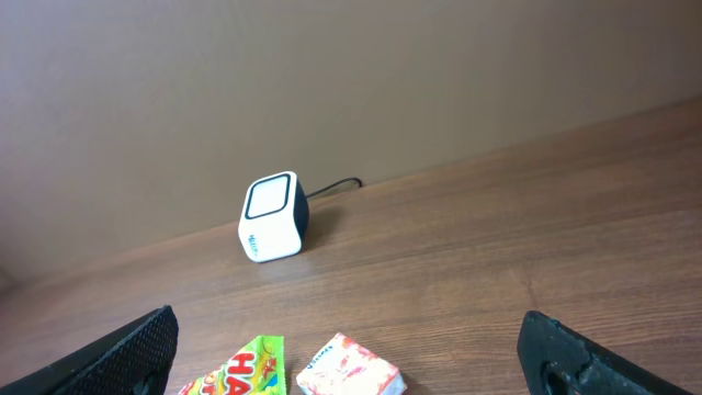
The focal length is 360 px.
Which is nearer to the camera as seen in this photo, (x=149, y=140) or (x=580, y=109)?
(x=580, y=109)

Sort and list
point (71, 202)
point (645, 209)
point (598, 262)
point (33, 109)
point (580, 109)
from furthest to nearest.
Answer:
point (71, 202)
point (33, 109)
point (580, 109)
point (645, 209)
point (598, 262)

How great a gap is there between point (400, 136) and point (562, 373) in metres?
0.543

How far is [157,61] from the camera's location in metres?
0.582

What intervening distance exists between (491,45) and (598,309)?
0.394 meters

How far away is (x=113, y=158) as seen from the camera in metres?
0.678

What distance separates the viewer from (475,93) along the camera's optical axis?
55.4 cm

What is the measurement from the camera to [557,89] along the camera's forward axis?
537mm

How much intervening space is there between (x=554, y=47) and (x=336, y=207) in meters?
0.408

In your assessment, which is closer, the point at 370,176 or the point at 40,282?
the point at 370,176

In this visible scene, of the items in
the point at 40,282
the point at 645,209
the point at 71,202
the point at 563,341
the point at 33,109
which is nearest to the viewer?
the point at 563,341

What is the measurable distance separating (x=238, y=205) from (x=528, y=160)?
1.694 ft

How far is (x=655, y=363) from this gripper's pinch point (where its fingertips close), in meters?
0.255

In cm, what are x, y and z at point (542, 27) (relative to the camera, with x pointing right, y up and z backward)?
(27.7, 23.9, -50.2)

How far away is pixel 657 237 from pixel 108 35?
0.774 metres

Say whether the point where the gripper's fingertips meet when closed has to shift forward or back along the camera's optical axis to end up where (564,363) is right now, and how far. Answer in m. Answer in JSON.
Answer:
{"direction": "back", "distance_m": 0.019}

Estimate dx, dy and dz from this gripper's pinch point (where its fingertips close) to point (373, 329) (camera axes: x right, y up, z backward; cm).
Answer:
(2.5, -9.3, -24.5)

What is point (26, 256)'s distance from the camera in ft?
2.692

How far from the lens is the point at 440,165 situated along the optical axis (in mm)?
614

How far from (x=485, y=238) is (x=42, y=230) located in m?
0.916

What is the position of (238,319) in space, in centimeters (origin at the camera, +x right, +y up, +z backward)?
(-13.2, -14.9, -42.9)

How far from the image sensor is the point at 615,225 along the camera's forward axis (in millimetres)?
349

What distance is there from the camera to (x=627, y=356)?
24.1 centimetres

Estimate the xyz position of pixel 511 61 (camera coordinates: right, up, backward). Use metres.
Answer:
(0.244, 0.200, -0.526)

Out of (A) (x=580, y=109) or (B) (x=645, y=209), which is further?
(A) (x=580, y=109)

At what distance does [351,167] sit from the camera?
636mm

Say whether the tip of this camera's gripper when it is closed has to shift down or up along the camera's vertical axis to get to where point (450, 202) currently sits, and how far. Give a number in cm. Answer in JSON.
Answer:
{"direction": "up", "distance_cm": 2.6}
